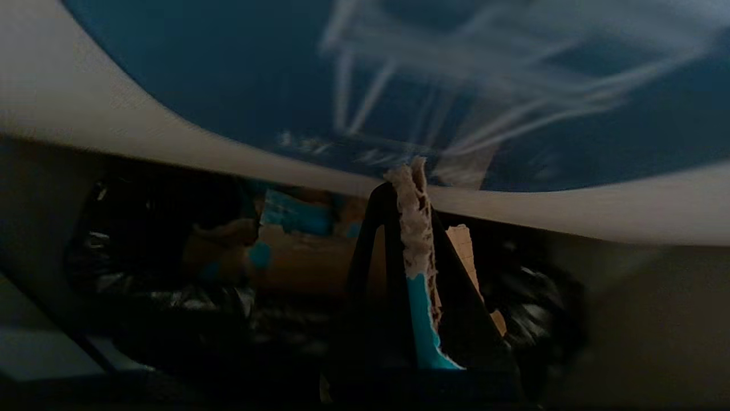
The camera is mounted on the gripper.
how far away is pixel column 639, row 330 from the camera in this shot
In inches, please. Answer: 9.0 in.
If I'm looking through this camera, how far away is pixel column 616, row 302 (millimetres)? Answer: 243 mm.
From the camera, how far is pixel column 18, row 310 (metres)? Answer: 0.286 m.
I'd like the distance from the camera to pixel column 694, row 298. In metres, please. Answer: 0.200 m.
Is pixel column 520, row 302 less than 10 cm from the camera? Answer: No.
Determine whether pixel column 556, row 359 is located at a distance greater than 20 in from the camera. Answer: No.
